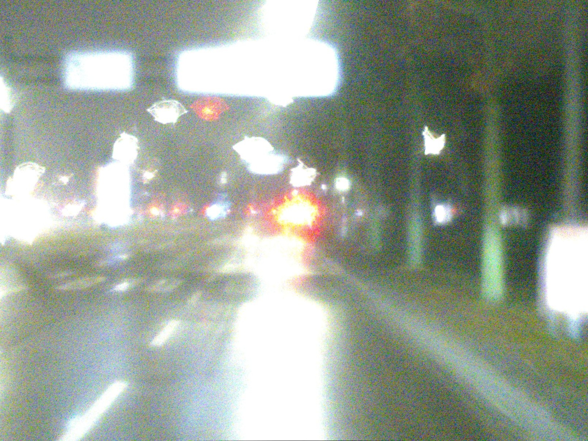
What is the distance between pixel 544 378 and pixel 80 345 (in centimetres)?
3409

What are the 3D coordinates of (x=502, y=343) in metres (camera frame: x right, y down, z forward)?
(2.12, 1.25, 12.84)

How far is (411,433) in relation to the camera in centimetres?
859

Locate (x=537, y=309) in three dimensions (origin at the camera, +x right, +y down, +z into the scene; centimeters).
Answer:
(351, 127, 1818)

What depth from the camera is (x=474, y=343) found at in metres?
13.1

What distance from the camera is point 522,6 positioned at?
1772cm

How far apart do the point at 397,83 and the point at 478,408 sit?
28.8m

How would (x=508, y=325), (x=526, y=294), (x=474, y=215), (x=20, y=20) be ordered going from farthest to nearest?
(x=474, y=215)
(x=20, y=20)
(x=526, y=294)
(x=508, y=325)

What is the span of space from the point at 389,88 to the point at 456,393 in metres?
28.0

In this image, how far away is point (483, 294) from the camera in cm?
2122

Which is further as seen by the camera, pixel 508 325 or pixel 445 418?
pixel 508 325

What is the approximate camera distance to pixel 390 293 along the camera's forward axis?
2110 cm

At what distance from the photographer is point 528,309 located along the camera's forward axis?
1825 cm

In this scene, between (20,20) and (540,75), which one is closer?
(540,75)

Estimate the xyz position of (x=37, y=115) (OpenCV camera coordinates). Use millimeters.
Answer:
(-8594, -3490, 42183)

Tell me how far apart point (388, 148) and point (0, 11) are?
14.0 m

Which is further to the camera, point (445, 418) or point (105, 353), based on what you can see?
point (105, 353)

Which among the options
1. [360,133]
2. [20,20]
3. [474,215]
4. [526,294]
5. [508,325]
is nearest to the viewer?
[508,325]

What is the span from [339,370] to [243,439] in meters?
4.01

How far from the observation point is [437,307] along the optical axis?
703 inches

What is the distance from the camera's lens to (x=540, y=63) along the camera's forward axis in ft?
59.3

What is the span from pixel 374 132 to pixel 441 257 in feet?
50.5

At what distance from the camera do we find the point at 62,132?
4262 cm
